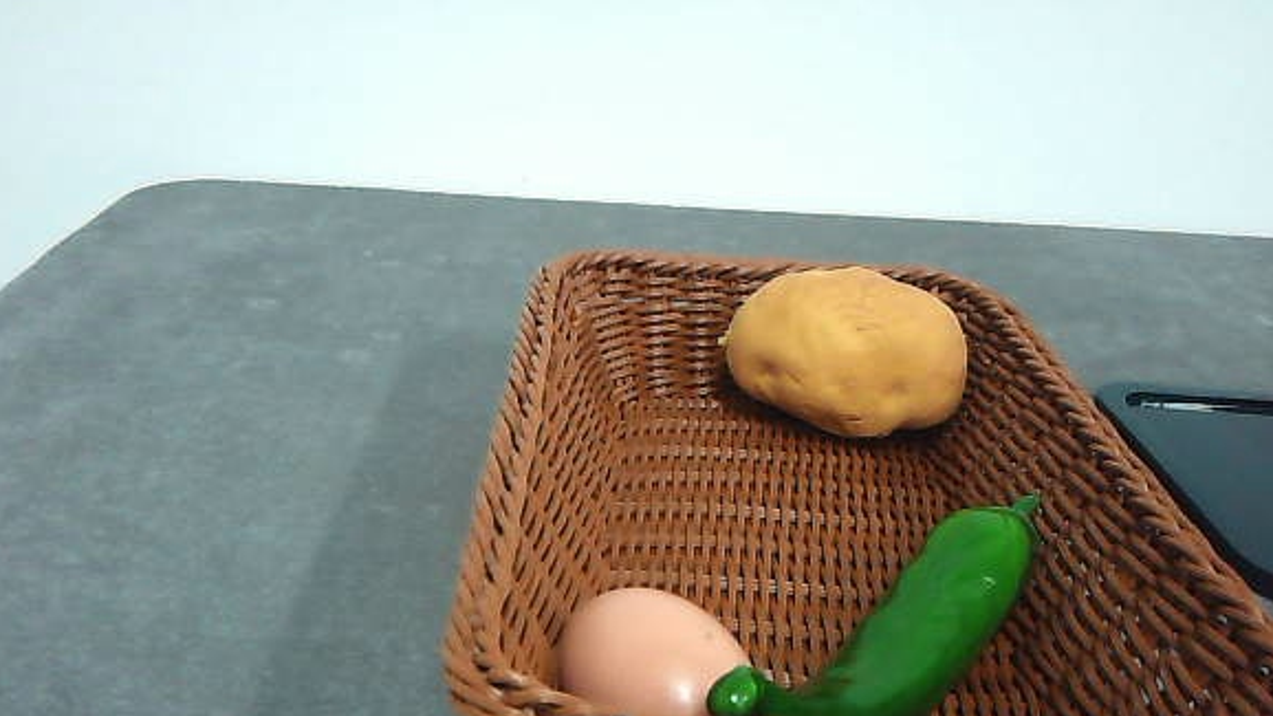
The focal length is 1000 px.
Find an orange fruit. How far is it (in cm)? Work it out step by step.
Position in the image: (844, 351)
Endpoints: (738, 306), (961, 395)
Size in the image = √((961 − 738)² + (395 − 306)²) = 240 px
Physical size ≈ 9.2 cm
Distance = focal length × physical size ÷ size in the image = 1000 × 9.2 ÷ 240 = 38.3 cm
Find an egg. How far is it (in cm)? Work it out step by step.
Position in the image: (648, 653)
Endpoints: (573, 613), (707, 694)
Size in the image = √((707 − 573)² + (694 − 613)²) = 157 px
Physical size ≈ 4.0 cm
Distance = focal length × physical size ÷ size in the image = 1000 × 4.0 ÷ 157 = 25.5 cm
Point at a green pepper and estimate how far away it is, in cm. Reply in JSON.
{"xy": [908, 633], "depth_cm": 27.0}
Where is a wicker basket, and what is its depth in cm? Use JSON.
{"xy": [531, 463], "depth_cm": 28.4}
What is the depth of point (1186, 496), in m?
0.40
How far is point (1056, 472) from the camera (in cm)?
32.3
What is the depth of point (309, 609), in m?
0.32
